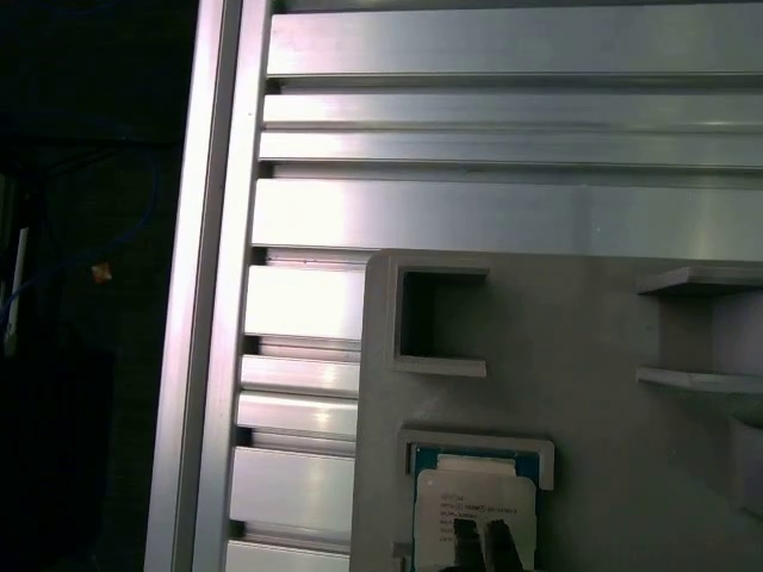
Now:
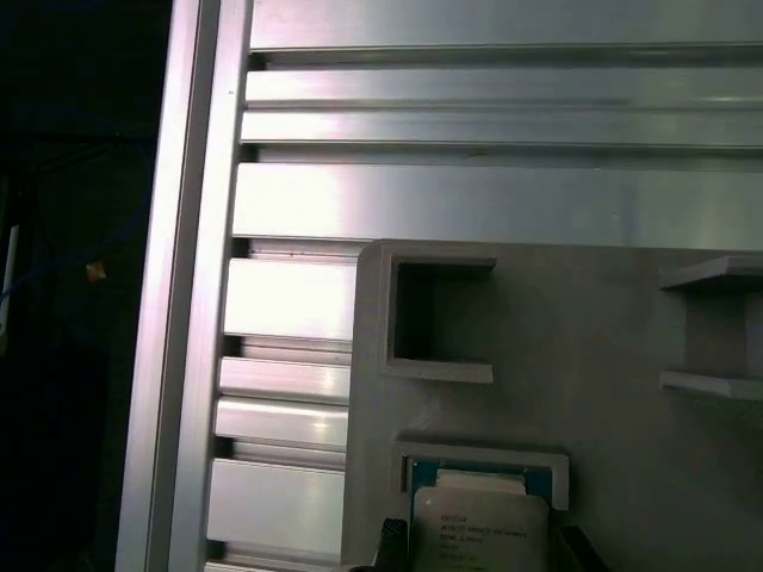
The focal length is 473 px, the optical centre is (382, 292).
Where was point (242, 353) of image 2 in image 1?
[260, 351]
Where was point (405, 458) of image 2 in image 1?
[409, 444]
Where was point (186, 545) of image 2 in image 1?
[211, 525]
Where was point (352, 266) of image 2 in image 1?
[361, 272]
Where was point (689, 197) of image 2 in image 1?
[664, 211]
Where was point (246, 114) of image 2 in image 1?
[263, 134]
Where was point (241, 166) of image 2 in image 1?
[259, 181]
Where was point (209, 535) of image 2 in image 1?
[231, 516]
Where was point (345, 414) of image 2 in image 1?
[355, 406]
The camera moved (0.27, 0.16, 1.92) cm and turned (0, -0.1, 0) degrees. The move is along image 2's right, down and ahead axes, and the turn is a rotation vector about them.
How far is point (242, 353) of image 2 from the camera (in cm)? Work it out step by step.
Same point in image 1: (260, 351)
Lens distortion: small
Corrected for the turn = (260, 351) rotated by (0, 0.1, 0) degrees = (261, 351)
Parallax in x = 261 - 242 = 19 px
Pixels from centre = 261 - 382 = -121 px
Depth = (focal length * move right - pixels from centre * move ahead) / parallax = (473 * 0.27 - (-121) * 1.92) / 19 = (127.71 - (-232.32)) / 19 = 360.03 / 19 = 18.9 cm
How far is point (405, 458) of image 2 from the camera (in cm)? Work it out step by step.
Same point in image 1: (409, 444)
Lens distortion: small
Corrected for the turn = (409, 444) rotated by (0, 0.1, 0) degrees = (410, 444)
Parallax in y = 444 - 458 = -14 px
Pixels from centre = 444 - 292 = 152 px
Depth = (focal length * move down - pixels from centre * move ahead) / parallax = (473 * 0.16 - 152 * 1.92) / (-14) = (75.68 - 291.84) / (-14) = -216.16 / (-14) = 15.4 cm
